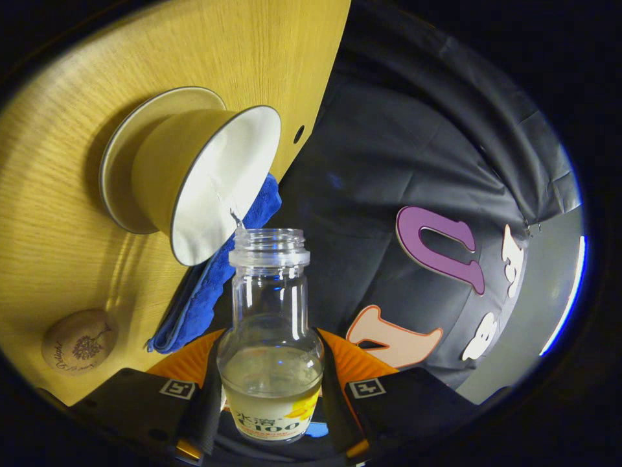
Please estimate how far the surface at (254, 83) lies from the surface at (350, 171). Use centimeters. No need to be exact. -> They're about 43 cm apart.
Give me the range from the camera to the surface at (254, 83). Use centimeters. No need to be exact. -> The surface at (254, 83) sits about 16 cm away.
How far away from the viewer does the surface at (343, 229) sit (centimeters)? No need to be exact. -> Roughly 54 cm from the viewpoint.
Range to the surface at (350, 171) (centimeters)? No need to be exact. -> Approximately 56 cm.
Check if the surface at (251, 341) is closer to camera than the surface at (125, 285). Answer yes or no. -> Yes.
